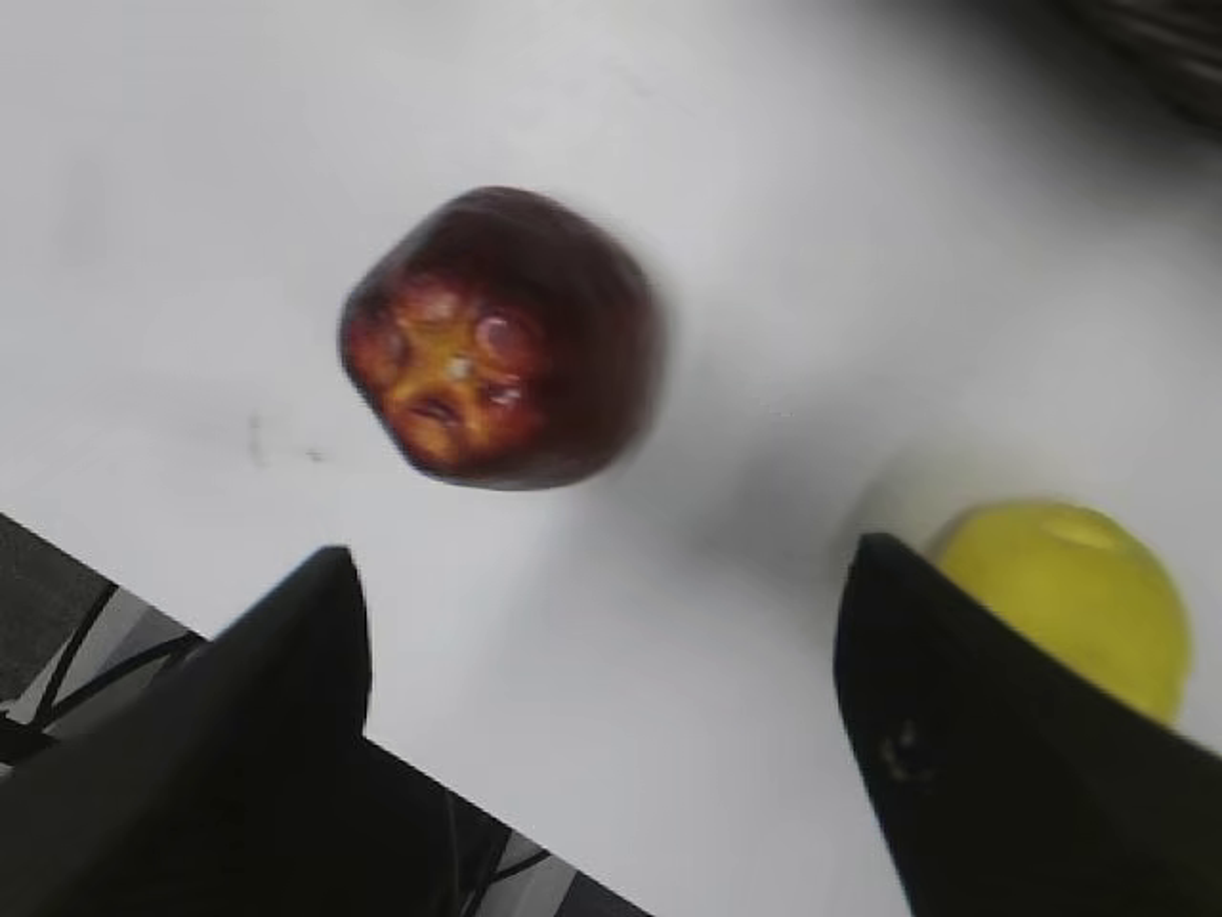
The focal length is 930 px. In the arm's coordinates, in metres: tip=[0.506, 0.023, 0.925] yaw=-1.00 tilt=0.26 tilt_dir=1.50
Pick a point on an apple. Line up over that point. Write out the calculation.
Apple: pixel (501, 339)
Where the gripper would land: (702, 382)
Offset right in the image ≈ -0.034 m
Offset up in the image ≈ 0.023 m
Image right, in the arm's axes = (cos(yaw), sin(yaw)) = (cos(-1.00), sin(-1.00)) = (0.540, -0.841)
Image up, in the arm's axes = (-sin(yaw), cos(yaw)) = (0.841, 0.540)
Move = offset right · image right + offset up · image up = -0.034 · (0.540, -0.841) + 0.023 · (0.841, 0.540) = (0.001, 0.041) m
New position = tip + move = (0.506, 0.023) + (0.001, 0.041) = (0.507, 0.064) m
Length of the move = √(0.001² + 0.041²) = 0.041 m
Lined up before the move (within 0.02 m)? 0.041 ≥ 0.02, so no
